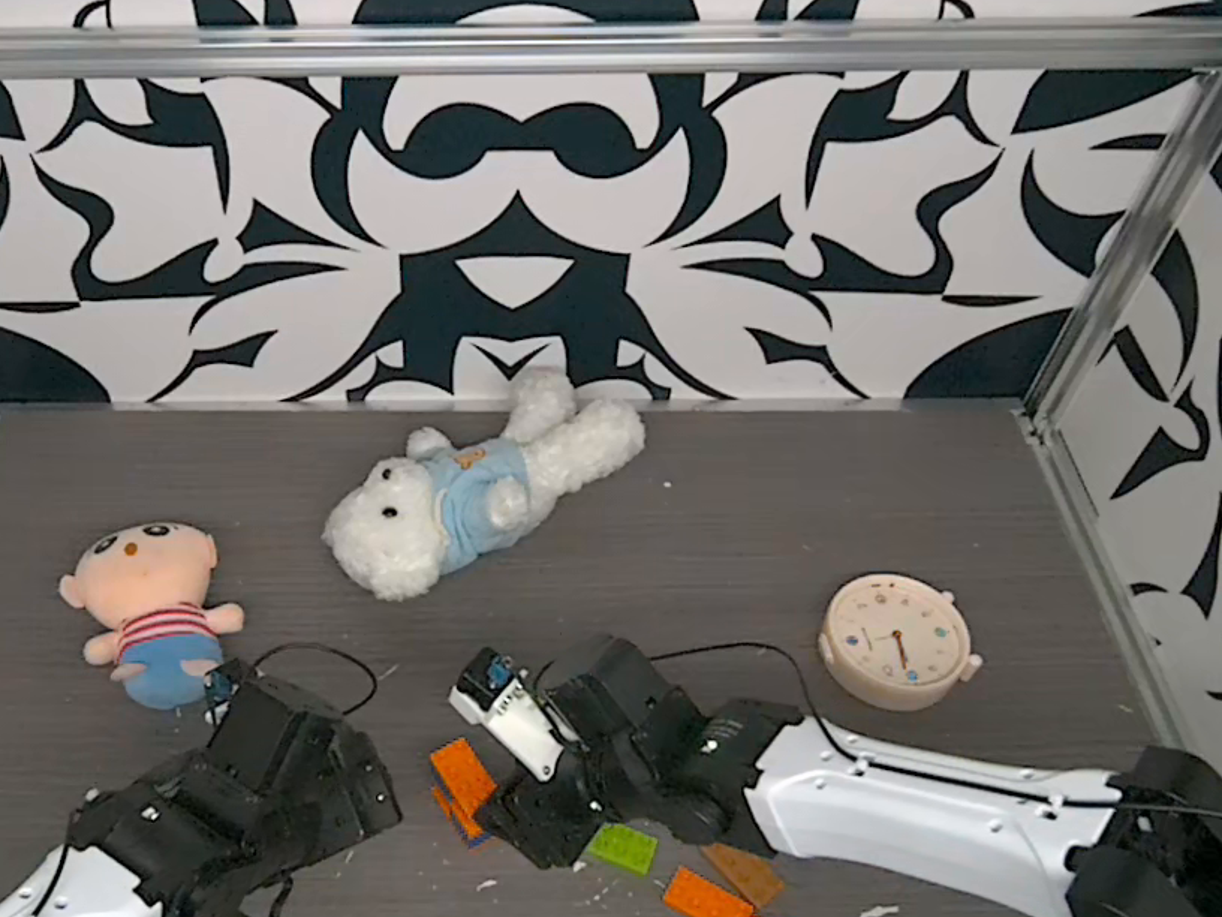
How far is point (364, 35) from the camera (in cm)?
95.4
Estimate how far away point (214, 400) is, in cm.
123.6
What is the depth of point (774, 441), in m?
1.231
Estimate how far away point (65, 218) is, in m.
1.089
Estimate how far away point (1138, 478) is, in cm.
112.2
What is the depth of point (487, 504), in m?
0.996
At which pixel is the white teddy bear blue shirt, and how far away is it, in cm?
(409, 519), 102.6 cm
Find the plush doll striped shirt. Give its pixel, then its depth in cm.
(152, 582), 98.2 cm
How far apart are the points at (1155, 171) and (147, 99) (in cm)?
91.9
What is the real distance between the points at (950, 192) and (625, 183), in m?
0.310
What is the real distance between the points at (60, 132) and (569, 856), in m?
0.763
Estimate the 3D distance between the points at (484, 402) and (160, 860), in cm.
75.6
